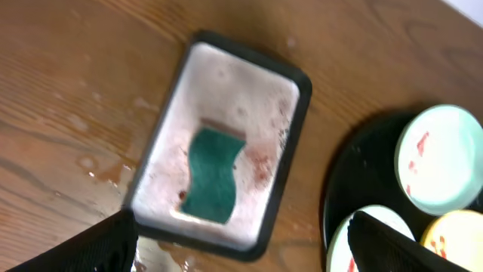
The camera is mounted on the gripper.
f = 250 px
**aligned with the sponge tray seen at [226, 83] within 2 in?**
yep

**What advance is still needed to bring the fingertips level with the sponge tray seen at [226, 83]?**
That'd be 0.275 m.

